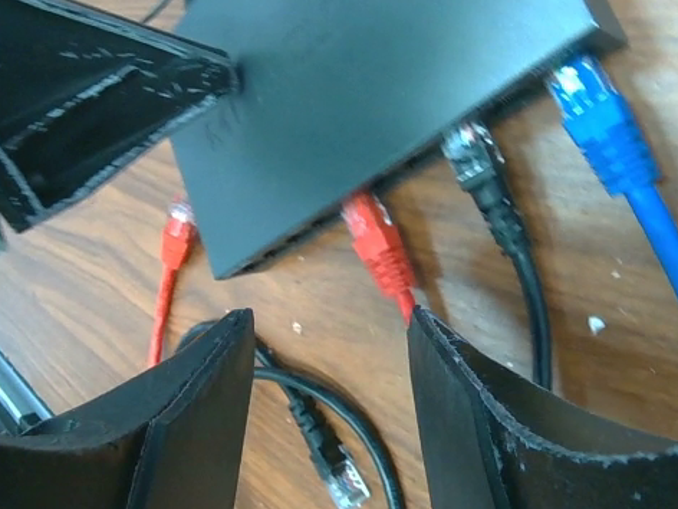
[request] Estimate how far from the lens the point at [223, 367] is. Give it in inches.
[reply] 4.3 in from the camera.
[request] Can you estimate how far the point at [76, 114] is from the point at [316, 2]? Give it in inches.
[reply] I get 3.1 in.
[request] Along the viewing direction, how far away is the point at [316, 2]? Give it in inches.
[reply] About 6.8 in.
